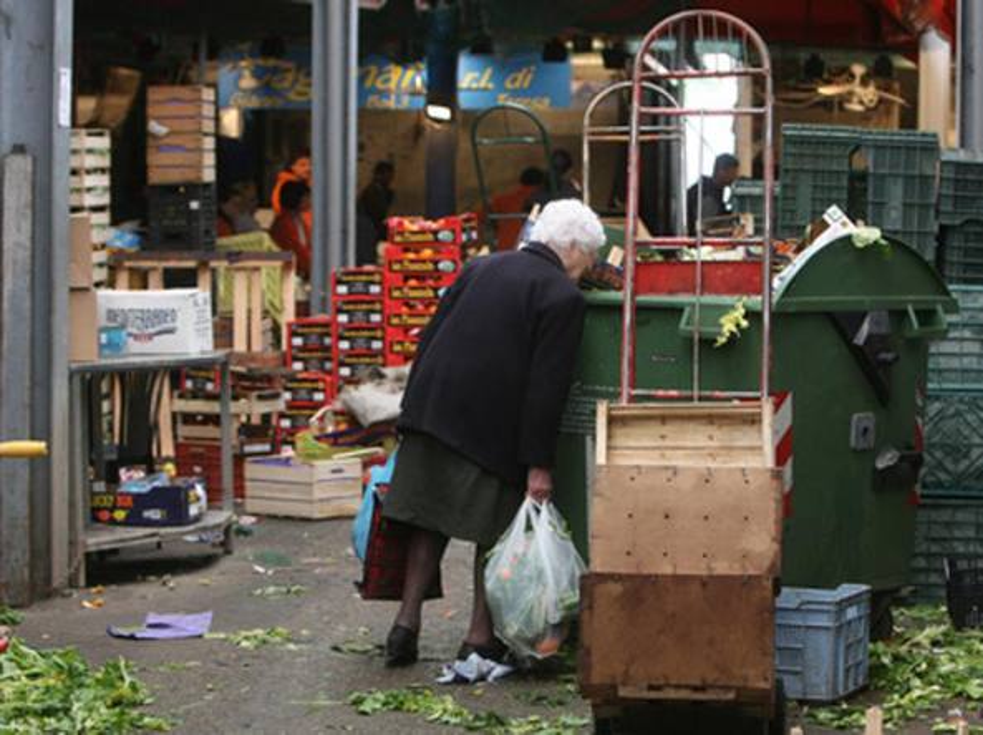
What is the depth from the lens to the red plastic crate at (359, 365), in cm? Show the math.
Edges: (334, 368), (383, 365)
Physical size parallel to the image plane ≈ 36.2 cm
Size in pixels = √((383 - 334)² + (368 - 365)²) = 49 px
Focal length ≈ 2290 px
Distance from the camera = focal length × physical size / size in pixels = 2290 × 36.2 / 49 = 1691.8 cm
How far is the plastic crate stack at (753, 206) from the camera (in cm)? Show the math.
Edges: (754, 179), (754, 234)
Physical size parallel to the image plane ≈ 29.2 cm
Size in pixels = 234 - 179 = 55 px
Distance from the camera = focal length × physical size / size in pixels = 2290 × 29.2 / 55 = 1215.8 cm
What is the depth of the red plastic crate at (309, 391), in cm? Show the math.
Edges: (284, 392), (334, 392)
Physical size parallel to the image plane ≈ 36.2 cm
Size in pixels = 334 - 284 = 50 px
Distance from the camera = focal length × physical size / size in pixels = 2290 × 36.2 / 50 = 1658.0 cm
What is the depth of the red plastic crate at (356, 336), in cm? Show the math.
Edges: (334, 338), (383, 340)
Physical size parallel to the image plane ≈ 37.1 cm
Size in pixels = √((383 - 334)² + (340 - 338)²) = 49 px
Distance from the camera = focal length × physical size / size in pixels = 2290 × 37.1 / 49 = 1733.9 cm
